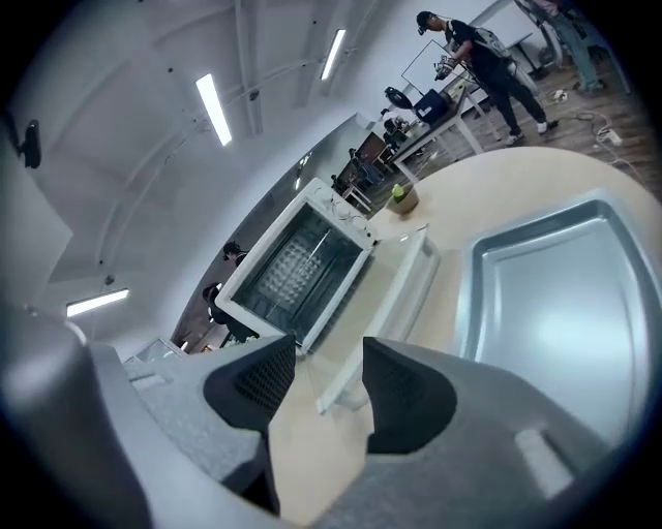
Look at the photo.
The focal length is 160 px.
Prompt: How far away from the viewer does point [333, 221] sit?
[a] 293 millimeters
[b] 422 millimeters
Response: [b] 422 millimeters

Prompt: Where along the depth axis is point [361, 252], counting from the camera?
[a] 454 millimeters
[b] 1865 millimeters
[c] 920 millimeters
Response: [a] 454 millimeters

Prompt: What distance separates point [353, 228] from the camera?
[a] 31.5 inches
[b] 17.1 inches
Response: [b] 17.1 inches

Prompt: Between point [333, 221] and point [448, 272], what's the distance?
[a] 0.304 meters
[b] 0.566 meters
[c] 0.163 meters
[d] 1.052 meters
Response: [a] 0.304 meters

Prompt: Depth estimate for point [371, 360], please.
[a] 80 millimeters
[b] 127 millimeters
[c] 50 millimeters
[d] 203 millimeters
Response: [a] 80 millimeters

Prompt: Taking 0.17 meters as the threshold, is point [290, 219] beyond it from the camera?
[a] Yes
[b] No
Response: [a] Yes

